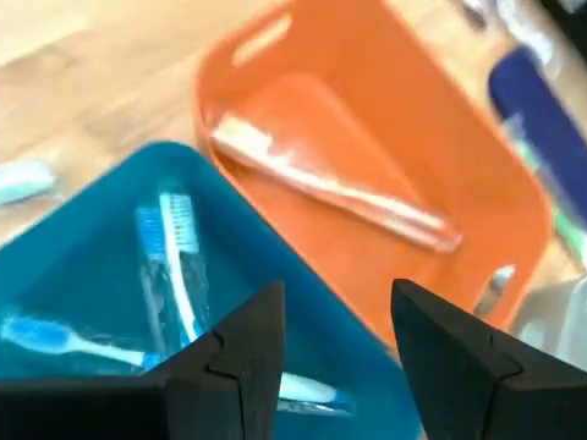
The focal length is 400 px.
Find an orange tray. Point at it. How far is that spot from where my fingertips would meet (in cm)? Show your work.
Where the fingertips would meet: pixel (337, 293), depth ≈ 11.0 cm
Orange tray: pixel (325, 72), depth ≈ 27.4 cm
Ahead = object depth − fingertip depth = 27.4 − 11.0 = 16.4 cm
Right of the fingertips ≈ 0.8 cm
Down from the fingertips ≈ -12.4 cm
Distance = √(ahead² + right² + down²) = √(16.4² + 0.8² + (-12.4)²) = 20.6 cm
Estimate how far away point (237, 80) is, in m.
0.226
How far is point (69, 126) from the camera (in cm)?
22.2
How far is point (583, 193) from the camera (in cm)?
38.4
